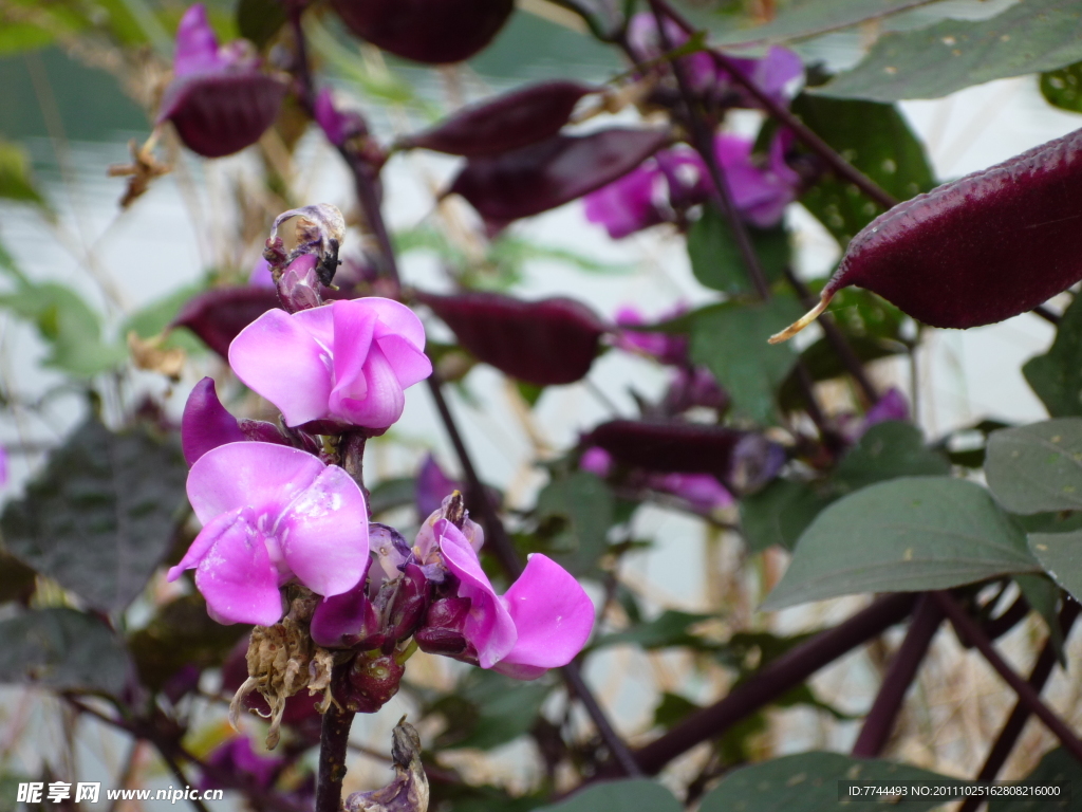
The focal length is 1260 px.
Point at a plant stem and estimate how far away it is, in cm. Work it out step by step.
Position in the image: (515, 570)
Opposite edges: (427, 381), (629, 774)
Apparent size = √((629 - 427)² + (774 - 381)²) = 442 px
Real size ≈ 11.6 cm
Distance from the camera = focal length · real size / apparent size = 1260 · 11.6 / 442 = 33.1 cm
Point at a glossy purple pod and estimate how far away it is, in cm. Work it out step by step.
Position in the image: (552, 172)
Opposite edges: (452, 191), (667, 137)
Apparent size = √((667 - 452)² + (191 - 137)²) = 222 px
Real size ≈ 6.3 cm
Distance from the camera = focal length · real size / apparent size = 1260 · 6.3 / 222 = 35.8 cm
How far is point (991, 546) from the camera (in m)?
0.26
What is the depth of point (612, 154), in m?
0.35
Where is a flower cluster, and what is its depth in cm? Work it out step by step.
Position in the image: (324, 509)
Opposite edges: (268, 240), (403, 669)
Apparent size = √((403 - 268)² + (669 - 240)²) = 450 px
Real size ≈ 7.4 cm
Distance from the camera = focal length · real size / apparent size = 1260 · 7.4 / 450 = 20.7 cm
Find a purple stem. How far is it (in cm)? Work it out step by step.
Position in the image: (776, 679)
Opposite edges: (639, 766), (912, 594)
Apparent size = √((912 - 639)² + (766 - 594)²) = 323 px
Real size ≈ 8.6 cm
Distance from the camera = focal length · real size / apparent size = 1260 · 8.6 / 323 = 33.5 cm
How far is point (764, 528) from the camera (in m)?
0.33
